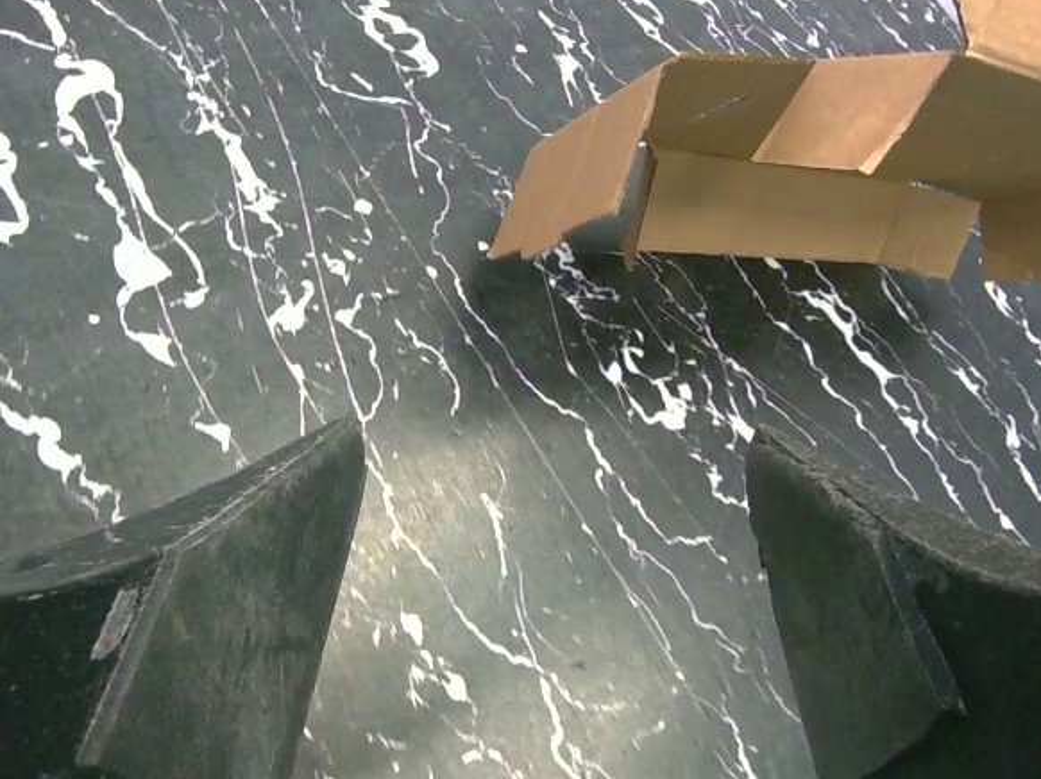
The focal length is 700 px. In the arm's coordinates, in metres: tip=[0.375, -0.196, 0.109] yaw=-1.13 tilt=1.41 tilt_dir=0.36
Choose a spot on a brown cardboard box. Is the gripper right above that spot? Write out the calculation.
Brown cardboard box: at (737, 154)
Spot straight below the gripper: (425, 546)
Offset right in the picture ≈ 0.103 m
Offset up in the picture ≈ 0.164 m
Picture right, in the arm's axes = (cos(yaw), sin(yaw)) = (cos(-1.13), sin(-1.13)) = (0.427, -0.904)
Picture up, in the arm's axes = (-sin(yaw), cos(yaw)) = (0.904, 0.427)
Move = offset right × picture right + offset up × picture up = 0.103 × (0.427, -0.904) + 0.164 × (0.904, 0.427) = (0.192, -0.023) m
Goal = tip + move = (0.375, -0.196) + (0.192, -0.023) = (0.567, -0.219) m
Distance to move = √(0.192² + (-0.023)²) = 0.193 m
Lined up (within 0.02 m)? 0.193 ≥ 0.02, so no
